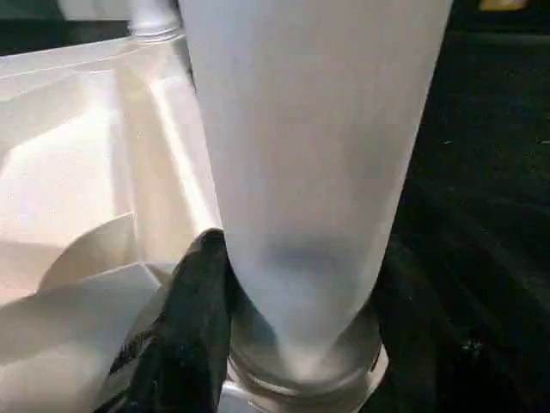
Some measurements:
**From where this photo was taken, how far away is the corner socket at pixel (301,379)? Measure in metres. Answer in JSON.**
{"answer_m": 0.083}

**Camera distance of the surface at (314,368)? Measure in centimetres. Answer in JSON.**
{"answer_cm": 8.2}

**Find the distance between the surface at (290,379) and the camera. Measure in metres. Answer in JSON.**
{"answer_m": 0.083}

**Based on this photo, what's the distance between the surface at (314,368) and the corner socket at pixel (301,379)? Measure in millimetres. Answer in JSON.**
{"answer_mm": 4}

